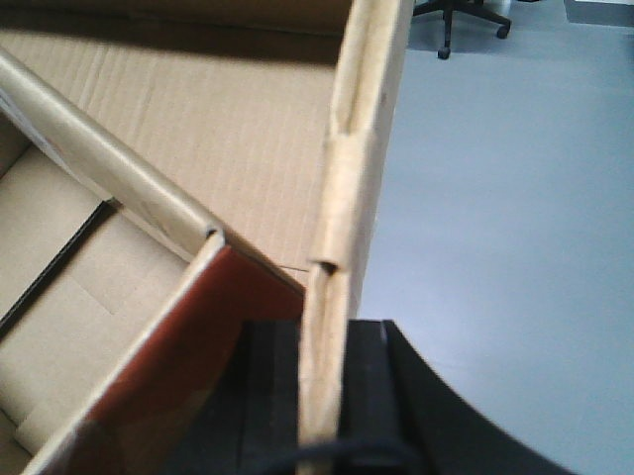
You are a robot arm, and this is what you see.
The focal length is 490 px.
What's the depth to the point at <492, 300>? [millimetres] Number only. 1123
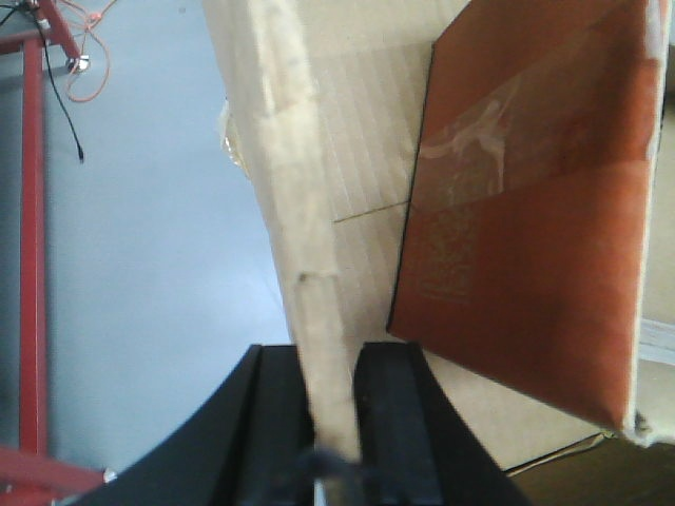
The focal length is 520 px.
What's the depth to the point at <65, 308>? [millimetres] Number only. 1052
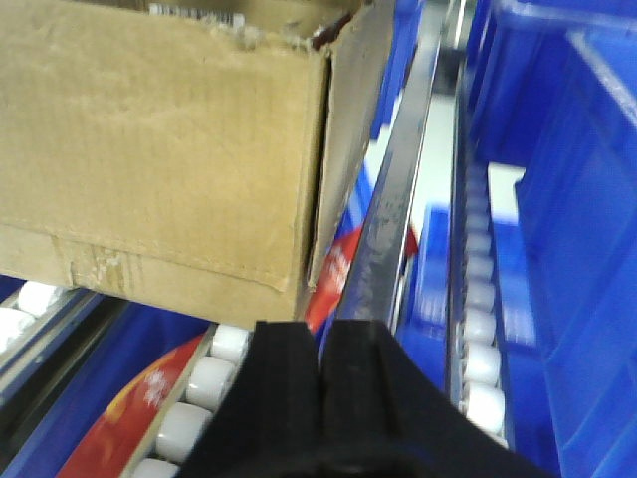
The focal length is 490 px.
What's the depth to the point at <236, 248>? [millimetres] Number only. 287
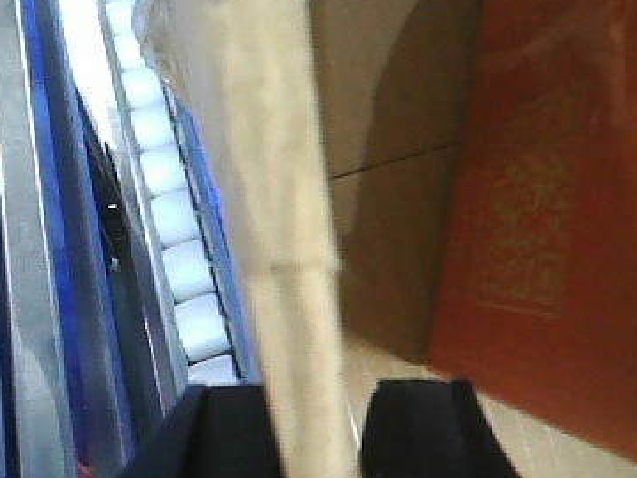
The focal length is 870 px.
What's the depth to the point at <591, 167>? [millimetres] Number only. 219
